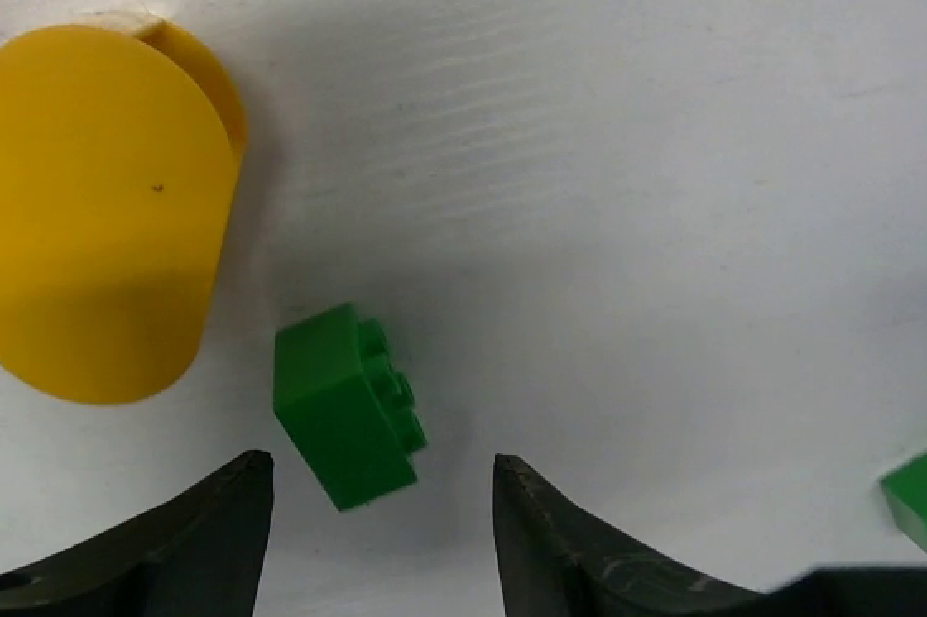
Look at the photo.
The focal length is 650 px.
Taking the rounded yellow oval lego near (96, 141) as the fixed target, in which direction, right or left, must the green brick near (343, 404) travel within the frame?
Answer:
Left
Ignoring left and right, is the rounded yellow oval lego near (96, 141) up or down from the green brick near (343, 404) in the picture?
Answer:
Up
